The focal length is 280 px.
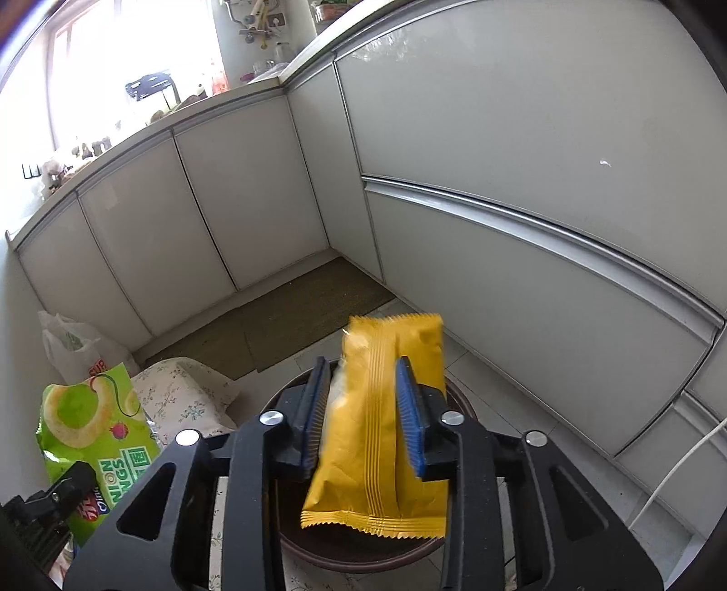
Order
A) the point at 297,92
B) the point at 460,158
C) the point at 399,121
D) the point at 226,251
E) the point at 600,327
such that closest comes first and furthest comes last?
the point at 600,327
the point at 460,158
the point at 399,121
the point at 297,92
the point at 226,251

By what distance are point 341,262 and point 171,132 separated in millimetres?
835

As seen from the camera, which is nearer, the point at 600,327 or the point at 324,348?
the point at 600,327

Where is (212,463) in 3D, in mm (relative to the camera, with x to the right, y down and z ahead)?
(-43, 48, 61)

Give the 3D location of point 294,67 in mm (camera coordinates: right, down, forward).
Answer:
(-196, -644, 575)

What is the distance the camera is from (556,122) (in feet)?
0.664

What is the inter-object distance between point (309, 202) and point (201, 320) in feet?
2.038

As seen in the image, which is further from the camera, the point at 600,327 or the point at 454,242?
the point at 454,242

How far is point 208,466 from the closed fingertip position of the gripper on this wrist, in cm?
8.4

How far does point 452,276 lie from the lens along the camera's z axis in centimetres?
51.7

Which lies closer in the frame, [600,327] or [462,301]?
[600,327]

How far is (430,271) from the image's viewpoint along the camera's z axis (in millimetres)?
574

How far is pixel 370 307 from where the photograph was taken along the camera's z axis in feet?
2.918

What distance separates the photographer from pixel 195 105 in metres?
0.605

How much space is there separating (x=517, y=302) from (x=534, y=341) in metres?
0.073

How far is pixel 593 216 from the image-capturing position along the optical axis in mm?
219

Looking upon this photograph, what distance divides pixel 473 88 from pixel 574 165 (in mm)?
162

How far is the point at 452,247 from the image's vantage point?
0.476 meters

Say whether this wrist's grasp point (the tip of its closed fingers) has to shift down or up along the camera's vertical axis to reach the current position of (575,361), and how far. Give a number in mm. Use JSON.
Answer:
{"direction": "down", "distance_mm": 59}

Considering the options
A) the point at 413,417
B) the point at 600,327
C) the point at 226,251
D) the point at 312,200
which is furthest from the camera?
the point at 312,200

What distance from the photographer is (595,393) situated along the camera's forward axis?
29.1 centimetres

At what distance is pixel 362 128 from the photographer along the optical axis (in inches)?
20.66

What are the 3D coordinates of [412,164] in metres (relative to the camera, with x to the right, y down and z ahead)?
(0.086, -0.235, 0.456)

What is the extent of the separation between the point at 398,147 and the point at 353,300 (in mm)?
563

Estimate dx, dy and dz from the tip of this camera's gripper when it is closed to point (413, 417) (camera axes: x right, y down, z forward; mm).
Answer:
(14, 1, -49)

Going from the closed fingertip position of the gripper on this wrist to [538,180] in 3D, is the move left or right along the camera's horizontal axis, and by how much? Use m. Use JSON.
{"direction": "right", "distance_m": 0.206}

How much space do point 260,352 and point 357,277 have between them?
446mm
